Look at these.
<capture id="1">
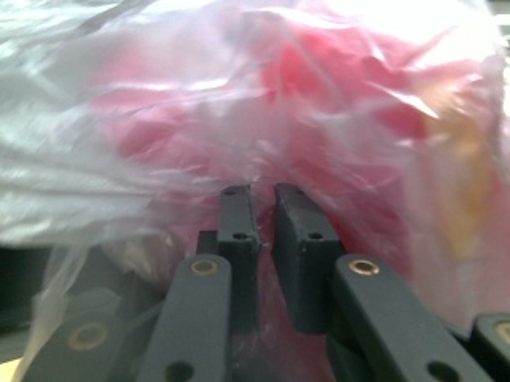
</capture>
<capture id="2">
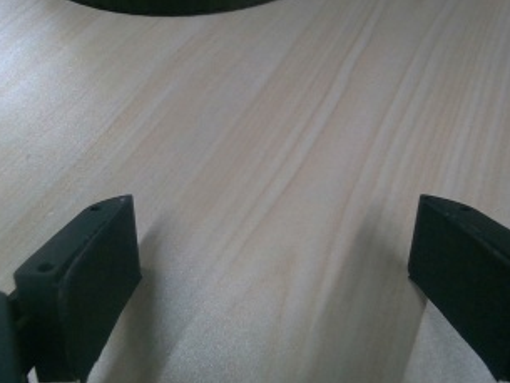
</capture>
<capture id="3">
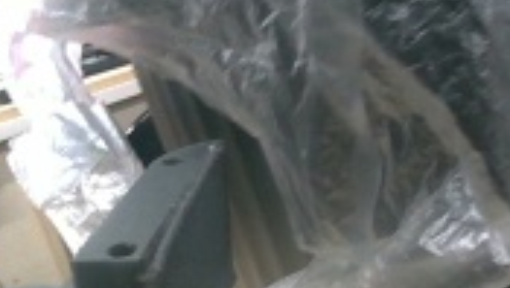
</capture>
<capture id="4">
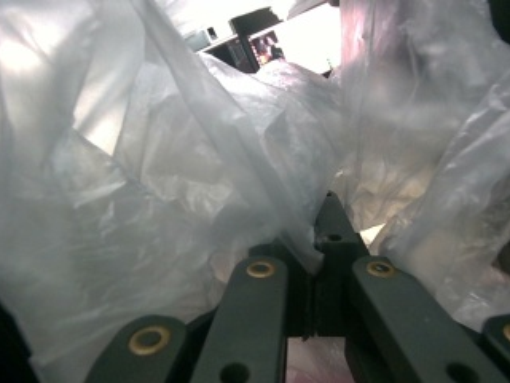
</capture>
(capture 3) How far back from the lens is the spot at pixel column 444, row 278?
It's about 8.4 cm away.

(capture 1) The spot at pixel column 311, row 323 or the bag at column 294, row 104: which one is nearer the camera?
The spot at pixel column 311, row 323 is nearer.

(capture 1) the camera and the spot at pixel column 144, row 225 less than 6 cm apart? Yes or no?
no

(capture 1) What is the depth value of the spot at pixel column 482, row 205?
It's 13.3 cm away.

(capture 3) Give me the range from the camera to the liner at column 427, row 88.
8.0 cm, roughly.

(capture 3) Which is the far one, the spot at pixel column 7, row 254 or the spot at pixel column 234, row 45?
I'd go with the spot at pixel column 7, row 254.

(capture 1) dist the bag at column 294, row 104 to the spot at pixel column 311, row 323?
Close to 8.2 cm.

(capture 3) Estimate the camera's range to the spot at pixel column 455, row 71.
Roughly 7.8 cm.

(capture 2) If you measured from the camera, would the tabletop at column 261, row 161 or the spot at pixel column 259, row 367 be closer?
The spot at pixel column 259, row 367 is closer.

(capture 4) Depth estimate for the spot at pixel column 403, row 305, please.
6.1 cm.

